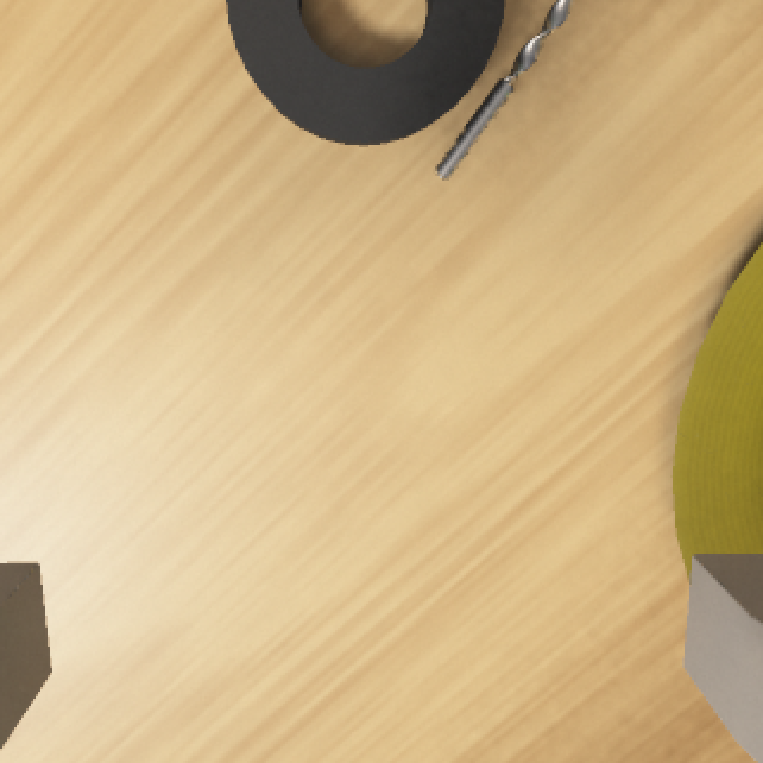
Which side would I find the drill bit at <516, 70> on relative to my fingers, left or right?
right
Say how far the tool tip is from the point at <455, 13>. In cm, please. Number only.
15.6
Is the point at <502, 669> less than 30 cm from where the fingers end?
yes
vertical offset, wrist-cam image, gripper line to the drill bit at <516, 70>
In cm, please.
8.4 up
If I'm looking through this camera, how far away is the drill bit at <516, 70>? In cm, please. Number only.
22.2
